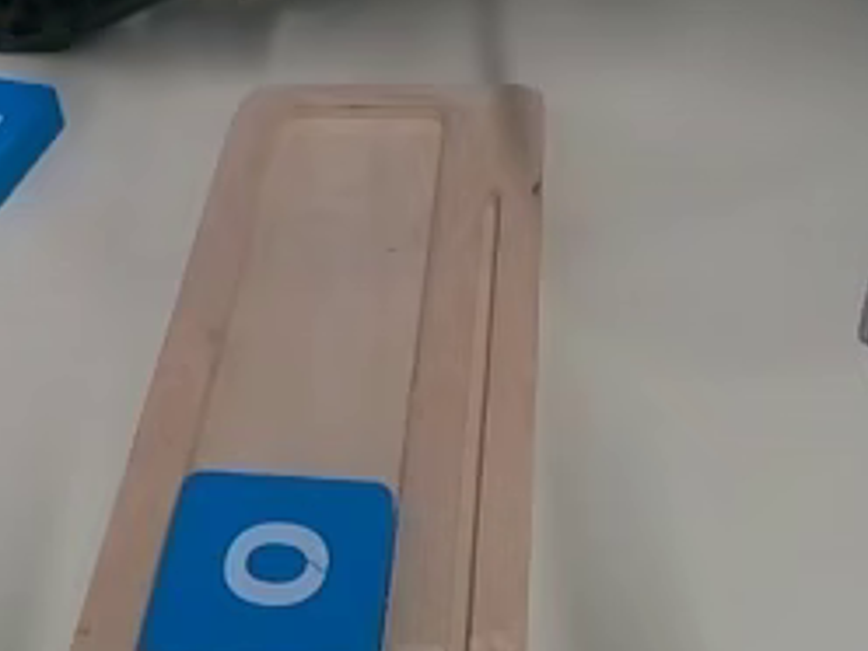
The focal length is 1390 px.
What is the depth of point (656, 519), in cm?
21.4
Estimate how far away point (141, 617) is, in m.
0.205
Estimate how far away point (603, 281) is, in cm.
25.5
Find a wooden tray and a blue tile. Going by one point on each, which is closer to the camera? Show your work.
Wooden tray: at (351, 327), depth ≈ 25.1 cm
Blue tile: at (274, 565), depth ≈ 20.4 cm
Comparison: 20.4 < 25.1
Answer: blue tile
